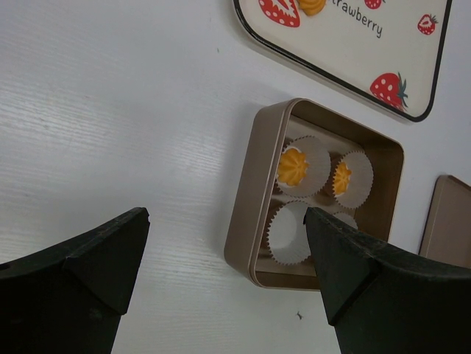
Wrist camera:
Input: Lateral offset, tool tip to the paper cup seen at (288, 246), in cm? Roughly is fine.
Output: 7 cm to the right
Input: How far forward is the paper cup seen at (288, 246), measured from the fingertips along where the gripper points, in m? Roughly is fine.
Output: 0.07 m
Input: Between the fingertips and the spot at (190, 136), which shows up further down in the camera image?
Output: The fingertips
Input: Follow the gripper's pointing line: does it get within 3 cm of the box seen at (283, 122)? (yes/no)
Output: No
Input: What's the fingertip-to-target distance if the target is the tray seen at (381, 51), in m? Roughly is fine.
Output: 0.38 m
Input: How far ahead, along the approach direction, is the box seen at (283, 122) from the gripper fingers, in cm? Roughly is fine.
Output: 13 cm
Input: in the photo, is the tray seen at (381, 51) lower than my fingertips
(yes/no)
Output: No
